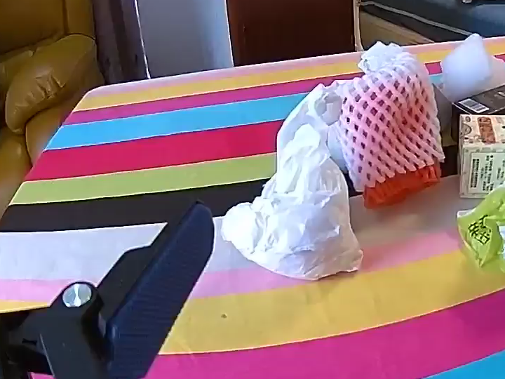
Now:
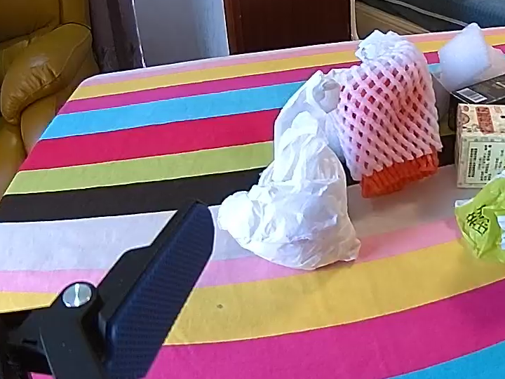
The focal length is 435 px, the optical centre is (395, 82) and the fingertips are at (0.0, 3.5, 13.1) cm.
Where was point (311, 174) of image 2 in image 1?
[314, 186]
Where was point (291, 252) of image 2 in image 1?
[294, 262]
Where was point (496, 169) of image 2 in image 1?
[498, 179]
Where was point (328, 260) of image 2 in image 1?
[331, 271]
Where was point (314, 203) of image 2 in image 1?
[317, 215]
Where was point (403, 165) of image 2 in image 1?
[405, 176]
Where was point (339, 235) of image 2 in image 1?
[342, 246]
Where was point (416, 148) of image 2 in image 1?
[418, 159]
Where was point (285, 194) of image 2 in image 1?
[287, 206]
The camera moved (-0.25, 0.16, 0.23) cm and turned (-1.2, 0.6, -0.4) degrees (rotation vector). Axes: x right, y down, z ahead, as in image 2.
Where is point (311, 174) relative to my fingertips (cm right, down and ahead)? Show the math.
Same point in image 1: (314, 186)
Lens distortion: small
Without the rotation = (314, 186) rotated by (1.2, -0.6, 0.4) degrees = (309, 176)
Disparity in x = 309 - 311 = -2 px, too small to triangulate
Estimated depth ≈ 24.0 cm
Right of the camera = (x - centre x) × depth / focal length = (311 - 395) × 24.0 / 435 = -4.6 cm
Down from the camera = (y - centre y) × depth / focal length = (174 - 82) × 24.0 / 435 = 5.1 cm
From the fingertips = (right, down, depth) - fingertips = (-4.6, 5.1, 24.0) - (0.0, 3.5, 13.1) = (-4.6, 1.6, 10.9) cm
Between the fingers? no
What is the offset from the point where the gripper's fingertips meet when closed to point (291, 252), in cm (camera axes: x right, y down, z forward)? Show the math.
Same point in image 1: (294, 262)
Lens distortion: too large to triangulate
Estimated depth ≈ 24.0 cm
Right of the camera ≈ -6.2 cm
Down from the camera ≈ 10.1 cm
From the fingertips = (right, down, depth) - fingertips = (-6.2, 10.1, 24.0) - (0.0, 3.5, 13.1) = (-6.2, 6.6, 10.9) cm
Between the fingers? no
